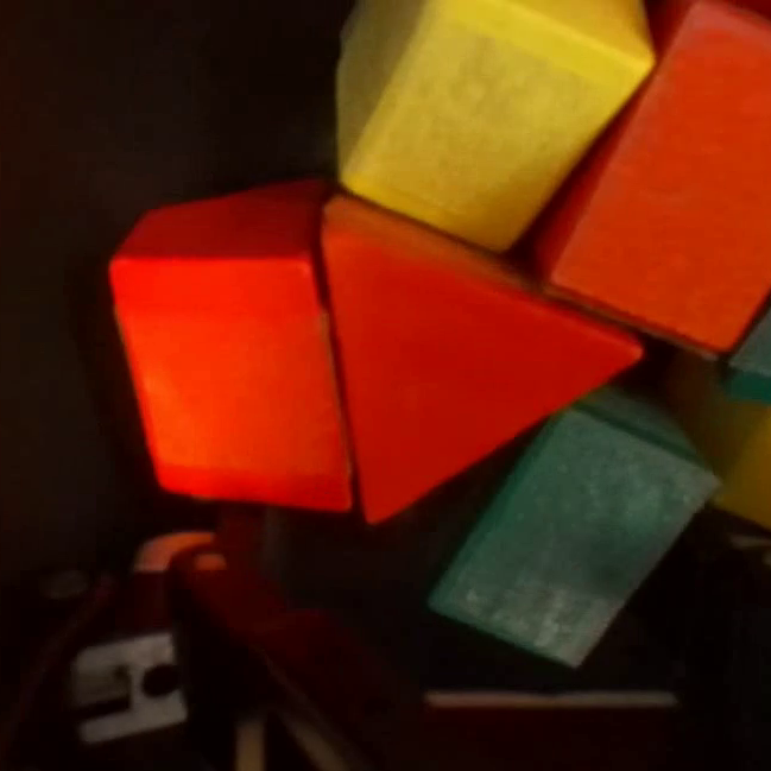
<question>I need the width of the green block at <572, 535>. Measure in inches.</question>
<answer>Roughly 1 inch.</answer>
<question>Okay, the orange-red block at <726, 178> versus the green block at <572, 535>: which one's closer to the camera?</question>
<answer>The orange-red block.</answer>
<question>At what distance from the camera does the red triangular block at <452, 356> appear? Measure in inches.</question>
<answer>Roughly 4 inches.</answer>
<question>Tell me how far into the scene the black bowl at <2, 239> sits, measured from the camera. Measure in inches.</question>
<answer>Roughly 4 inches.</answer>
